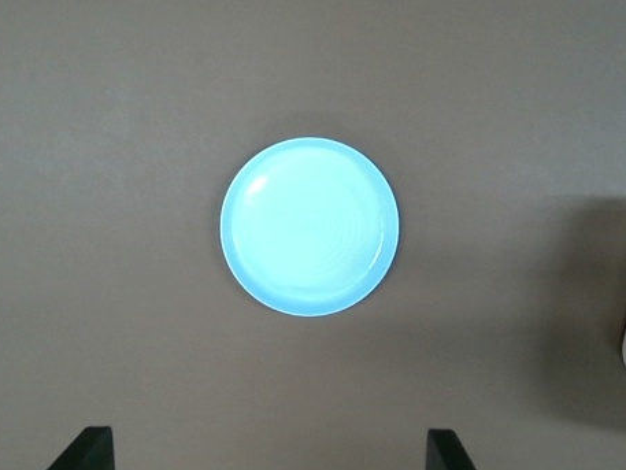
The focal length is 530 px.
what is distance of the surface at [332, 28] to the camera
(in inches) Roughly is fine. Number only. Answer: 22
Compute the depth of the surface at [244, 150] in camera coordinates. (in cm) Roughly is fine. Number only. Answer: 56
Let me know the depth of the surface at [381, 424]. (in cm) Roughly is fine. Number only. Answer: 59
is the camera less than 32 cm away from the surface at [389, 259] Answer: Nope
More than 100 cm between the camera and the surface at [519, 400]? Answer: Nope
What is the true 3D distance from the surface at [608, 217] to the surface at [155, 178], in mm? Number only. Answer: 490
